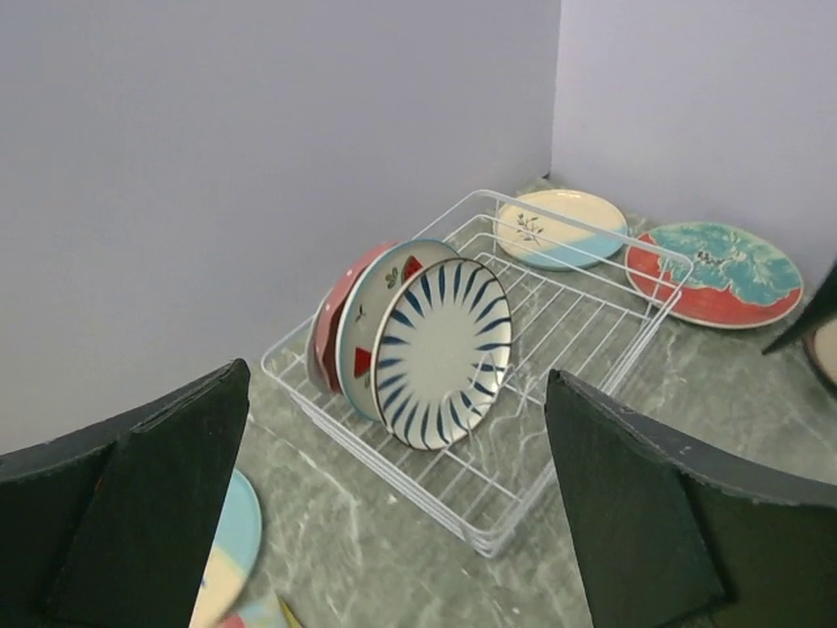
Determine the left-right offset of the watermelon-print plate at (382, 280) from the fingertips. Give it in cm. left by 3.2
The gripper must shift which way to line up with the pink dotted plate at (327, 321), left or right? left
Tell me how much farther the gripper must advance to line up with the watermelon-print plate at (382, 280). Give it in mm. 275
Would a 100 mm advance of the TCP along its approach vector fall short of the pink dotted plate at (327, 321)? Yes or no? Yes
